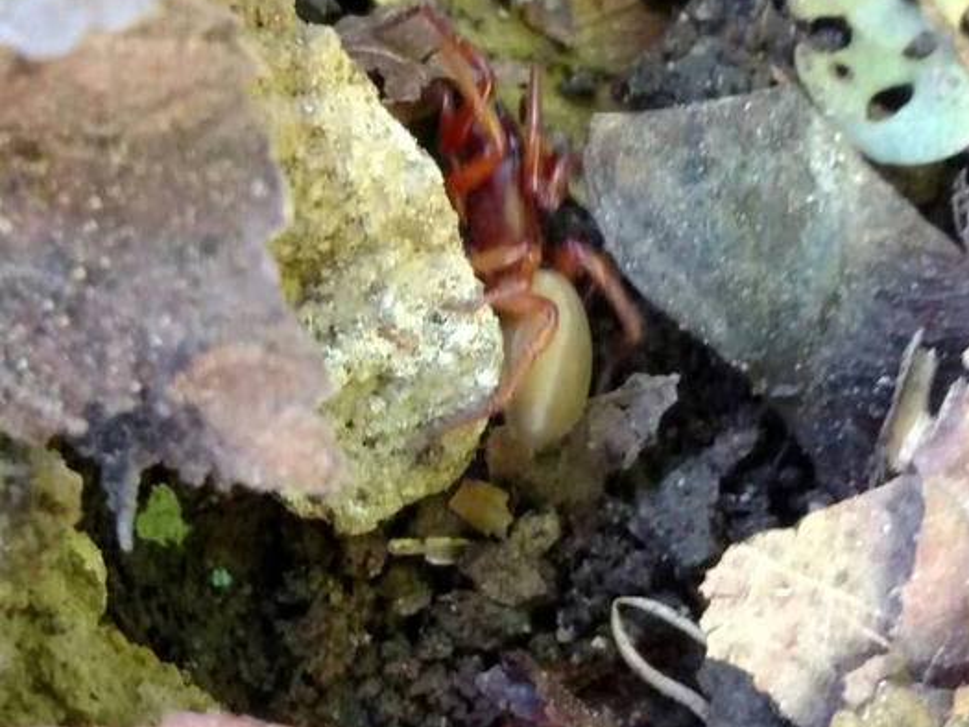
Question: Okay, and how long is the woodlouse spider (cm)?
Answer: 2.1

Question: Guess how far the woodlouse spider is from the lens. [cm]
Answer: 13.3

